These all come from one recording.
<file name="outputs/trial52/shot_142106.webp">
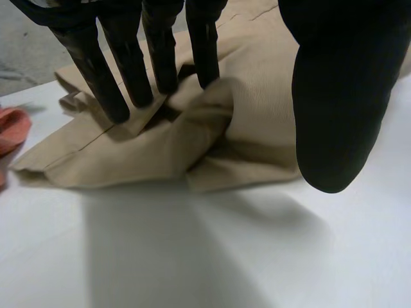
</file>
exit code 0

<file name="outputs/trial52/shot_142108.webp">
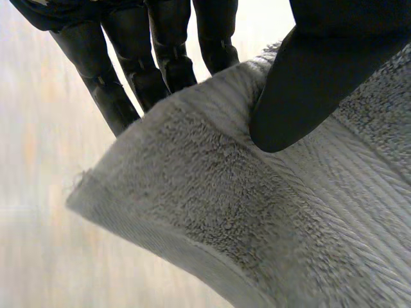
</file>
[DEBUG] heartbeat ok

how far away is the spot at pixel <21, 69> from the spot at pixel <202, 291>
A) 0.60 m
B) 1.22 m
A)
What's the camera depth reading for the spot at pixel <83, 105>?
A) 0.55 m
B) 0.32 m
A)
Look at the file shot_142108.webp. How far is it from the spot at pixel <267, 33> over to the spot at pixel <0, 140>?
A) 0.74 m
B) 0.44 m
A)
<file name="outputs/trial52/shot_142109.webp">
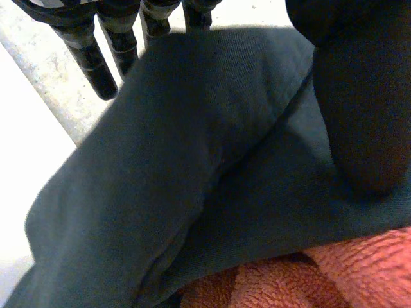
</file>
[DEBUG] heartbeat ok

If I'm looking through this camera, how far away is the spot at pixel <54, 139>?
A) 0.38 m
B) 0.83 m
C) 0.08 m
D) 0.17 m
A)
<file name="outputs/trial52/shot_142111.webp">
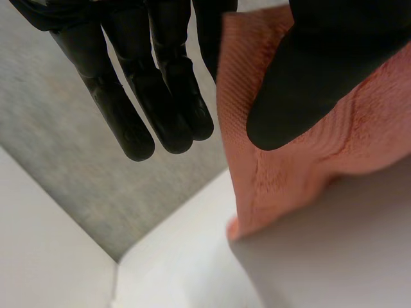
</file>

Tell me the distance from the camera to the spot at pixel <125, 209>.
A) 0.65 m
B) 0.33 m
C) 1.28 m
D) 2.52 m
A)
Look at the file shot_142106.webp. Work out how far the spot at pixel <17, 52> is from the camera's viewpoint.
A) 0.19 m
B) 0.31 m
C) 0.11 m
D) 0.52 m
D)
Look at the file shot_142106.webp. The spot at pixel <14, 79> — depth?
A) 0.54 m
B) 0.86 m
A)
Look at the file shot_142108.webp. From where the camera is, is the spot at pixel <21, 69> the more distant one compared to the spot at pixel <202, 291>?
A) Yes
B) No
A)
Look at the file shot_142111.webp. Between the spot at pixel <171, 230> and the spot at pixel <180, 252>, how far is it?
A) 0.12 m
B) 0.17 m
A)
